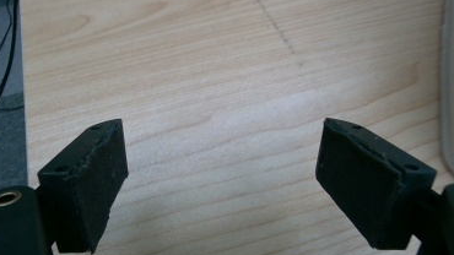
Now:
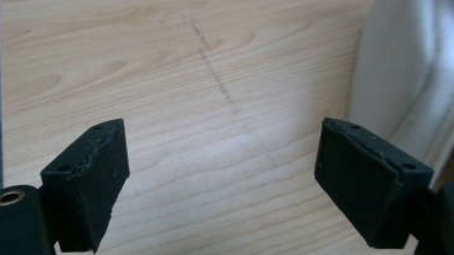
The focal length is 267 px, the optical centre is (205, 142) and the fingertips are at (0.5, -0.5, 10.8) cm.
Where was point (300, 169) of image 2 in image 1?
[384, 133]
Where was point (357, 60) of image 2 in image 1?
[447, 9]
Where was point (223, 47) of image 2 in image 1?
out of view
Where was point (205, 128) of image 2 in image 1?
[265, 80]
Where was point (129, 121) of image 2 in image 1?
[173, 70]
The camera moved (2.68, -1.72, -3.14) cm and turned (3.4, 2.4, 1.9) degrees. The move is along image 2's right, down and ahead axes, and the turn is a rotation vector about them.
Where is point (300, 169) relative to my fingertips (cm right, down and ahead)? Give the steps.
Same point in image 1: (384, 133)
Lens distortion: small
Corrected for the turn = (384, 133) rotated by (-3.4, -2.4, -1.9) degrees = (368, 143)
Shift in x = 368 - 300 = 68 px
Pixels from centre = 368 - 205 = 163 px
Depth = (focal length × move right - pixels from centre × move ahead) / shift = (267 × 2.68 - 163 × (-3.14)) / 68 = (715.56 - (-511.82)) / 68 = 1227.38 / 68 = 18.0 cm
Right of the camera = (x - centre x) × depth / focal length = (300 - 205) × 18.0 / 267 = 6.4 cm
Down from the camera = (y - centre y) × depth / focal length = (169 - 142) × 18.0 / 267 = 1.8 cm
From the fingertips = (right, down, depth) - fingertips = (6.4, 1.8, 18.0) - (0.5, -0.5, 10.8) = (5.9, 2.3, 7.2) cm
Between the fingers? no
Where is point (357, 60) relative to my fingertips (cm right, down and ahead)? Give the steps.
Same point in image 1: (447, 9)
Lens distortion: small
Corrected for the turn = (447, 9) rotated by (-3.4, -2.4, -1.9) degrees = (417, 25)
Shift in x = 417 - 357 = 60 px
Pixels from centre = 417 - 205 = 212 px
Depth = (focal length × move right - pixels from centre × move ahead) / shift = (267 × 2.68 - 212 × (-3.14)) / 60 = (715.56 - (-665.68)) / 60 = 1381.24 / 60 = 23.0 cm
Right of the camera ≈ 13.3 cm
Down from the camera ≈ -7.1 cm
From the fingertips = (right, down, depth) - fingertips = (13.3, -7.1, 23.0) - (0.5, -0.5, 10.8) = (12.8, -6.6, 12.2) cm
Between the fingers? no
